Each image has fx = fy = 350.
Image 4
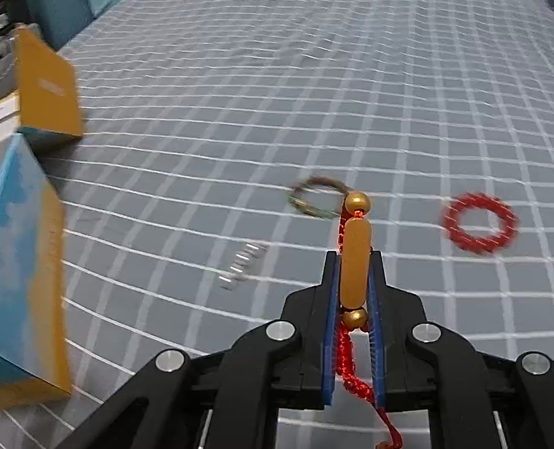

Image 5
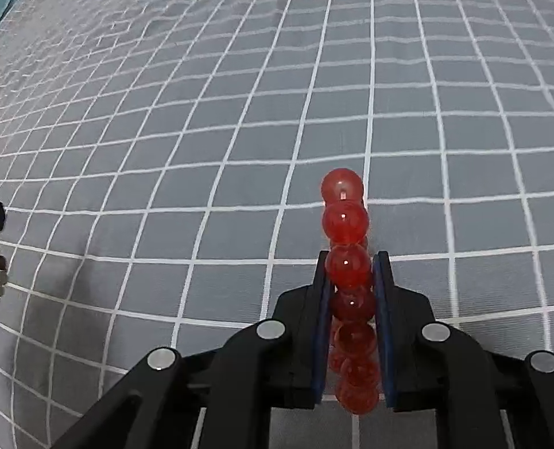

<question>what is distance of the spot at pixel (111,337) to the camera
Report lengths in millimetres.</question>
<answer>I'd say 199 mm.</answer>
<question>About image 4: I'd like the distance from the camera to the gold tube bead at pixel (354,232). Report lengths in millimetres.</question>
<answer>Around 102 mm.</answer>
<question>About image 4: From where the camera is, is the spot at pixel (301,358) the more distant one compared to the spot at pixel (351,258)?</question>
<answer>no</answer>
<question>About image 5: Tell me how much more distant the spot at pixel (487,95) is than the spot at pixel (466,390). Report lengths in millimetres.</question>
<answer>The spot at pixel (487,95) is 168 mm farther back.</answer>
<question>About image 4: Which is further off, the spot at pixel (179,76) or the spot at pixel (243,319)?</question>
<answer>the spot at pixel (179,76)</answer>
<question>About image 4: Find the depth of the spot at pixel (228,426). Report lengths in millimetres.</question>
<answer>Its depth is about 54 mm.</answer>
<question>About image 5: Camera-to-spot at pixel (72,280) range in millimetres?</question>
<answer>228 mm.</answer>
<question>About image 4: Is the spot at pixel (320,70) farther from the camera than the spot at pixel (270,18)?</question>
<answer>no</answer>
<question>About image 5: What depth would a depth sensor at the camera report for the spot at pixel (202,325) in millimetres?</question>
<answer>191 mm from the camera.</answer>
